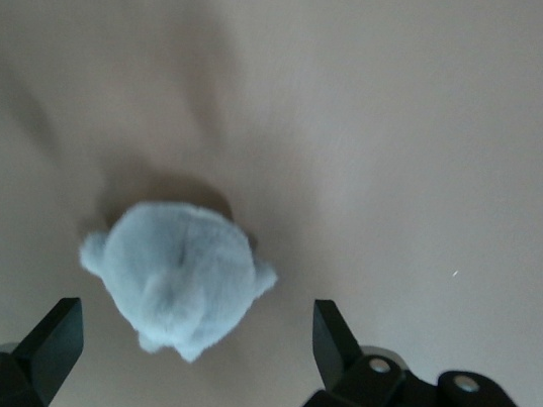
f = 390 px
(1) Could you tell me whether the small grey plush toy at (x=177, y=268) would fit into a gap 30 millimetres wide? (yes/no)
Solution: No
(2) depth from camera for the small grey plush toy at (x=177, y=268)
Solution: It's roughly 20.8 centimetres from the lens.
